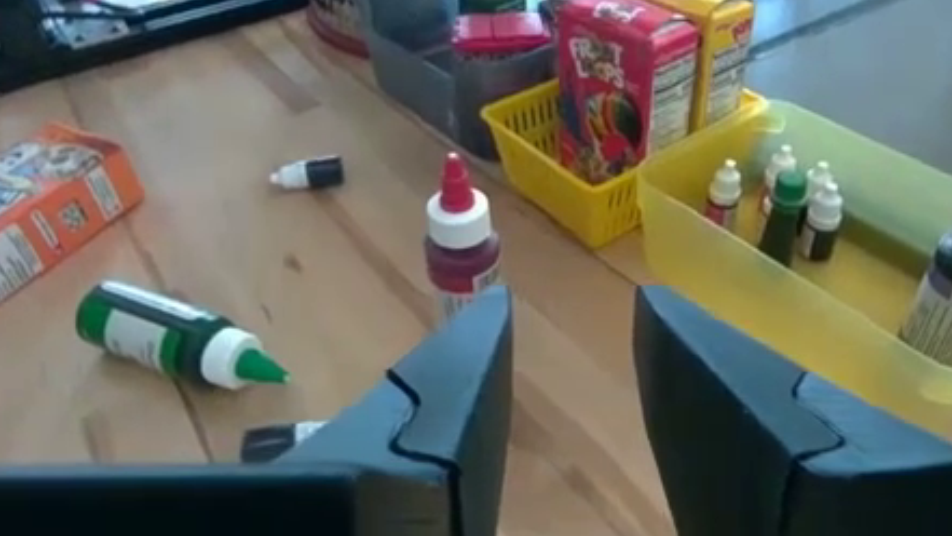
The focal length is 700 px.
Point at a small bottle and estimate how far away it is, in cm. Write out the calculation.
Pixel: (152, 329)
Edge pixels: (171, 374), (195, 306)
Size in the image = sqrt((195 - 171)^2 + (374 - 306)^2) = 72 px
True size: about 3.3 cm
Distance from the camera = focal length * true size / size in the image = 700 * 3.3 / 72 = 32.1 cm
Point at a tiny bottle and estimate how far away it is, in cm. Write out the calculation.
Pixel: (823, 206)
Edge pixels: (815, 261), (828, 182)
Size in the image = sqrt((828 - 815)^2 + (261 - 182)^2) = 80 px
True size: about 4.7 cm
Distance from the camera = focal length * true size / size in the image = 700 * 4.7 / 80 = 41.1 cm
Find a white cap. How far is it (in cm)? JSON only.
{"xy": [724, 193], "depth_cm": 40.9}
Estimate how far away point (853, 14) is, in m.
2.694
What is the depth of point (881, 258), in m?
0.400
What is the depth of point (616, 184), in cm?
38.0
